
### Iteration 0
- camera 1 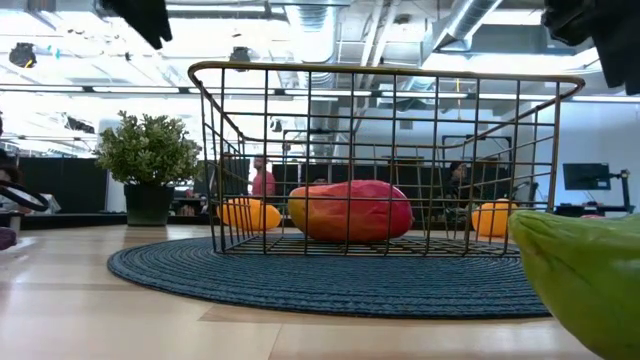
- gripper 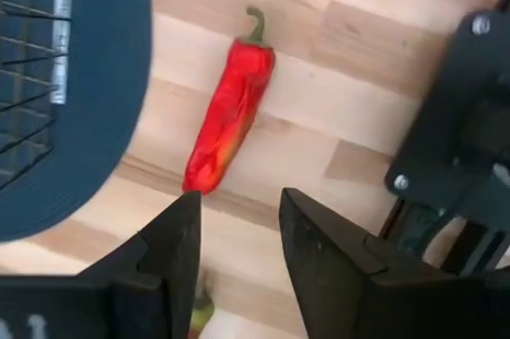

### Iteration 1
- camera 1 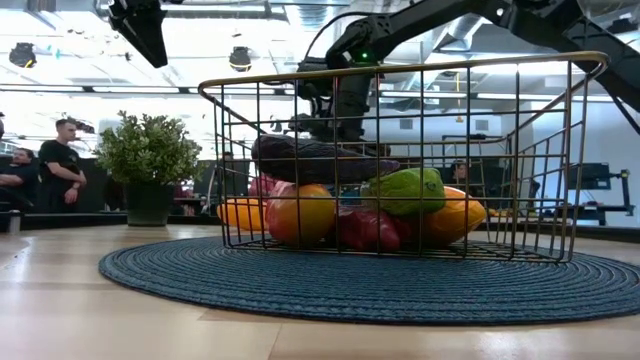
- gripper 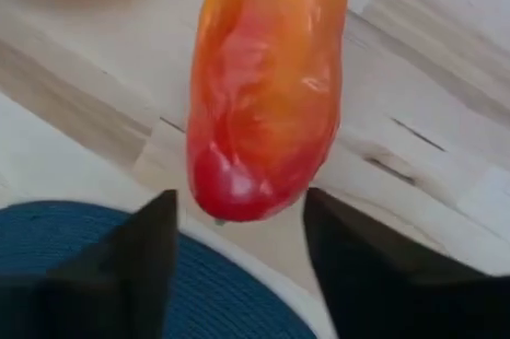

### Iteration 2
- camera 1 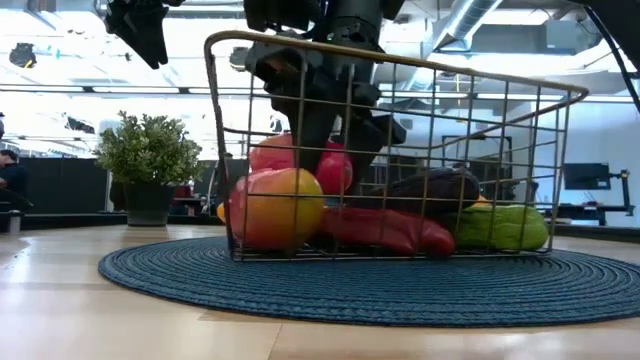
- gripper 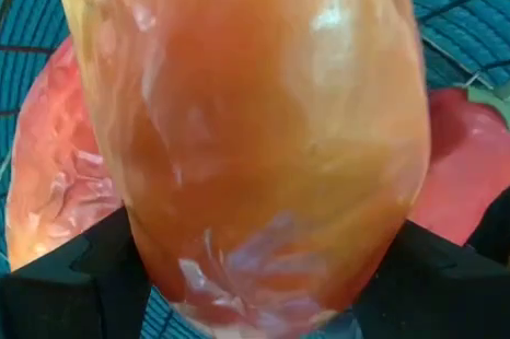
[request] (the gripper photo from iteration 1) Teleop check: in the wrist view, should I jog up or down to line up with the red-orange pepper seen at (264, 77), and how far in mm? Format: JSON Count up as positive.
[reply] {"up_mm": 38}
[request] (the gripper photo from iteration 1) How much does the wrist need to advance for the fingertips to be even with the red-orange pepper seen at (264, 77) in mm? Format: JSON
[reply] {"result_mm": 8}
